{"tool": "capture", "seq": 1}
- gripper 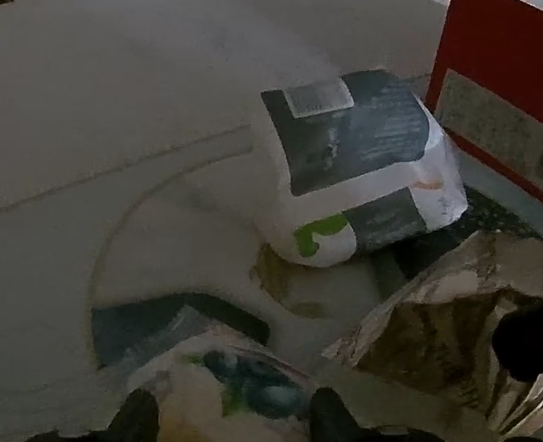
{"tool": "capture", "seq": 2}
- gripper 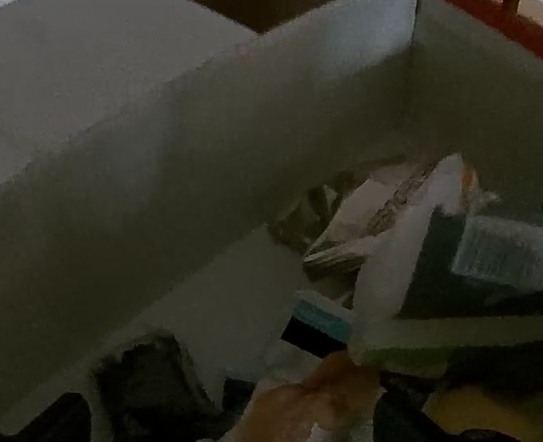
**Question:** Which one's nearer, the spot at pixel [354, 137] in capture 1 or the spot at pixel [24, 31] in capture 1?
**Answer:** spot at pixel [354, 137] in capture 1

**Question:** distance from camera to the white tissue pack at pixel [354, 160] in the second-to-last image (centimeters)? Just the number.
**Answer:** 26.7

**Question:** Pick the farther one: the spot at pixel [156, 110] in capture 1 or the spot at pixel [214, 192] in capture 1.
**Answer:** spot at pixel [156, 110] in capture 1

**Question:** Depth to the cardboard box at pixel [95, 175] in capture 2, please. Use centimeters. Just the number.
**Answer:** 22.6

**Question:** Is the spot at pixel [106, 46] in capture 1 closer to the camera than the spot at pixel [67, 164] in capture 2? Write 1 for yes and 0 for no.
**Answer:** 0

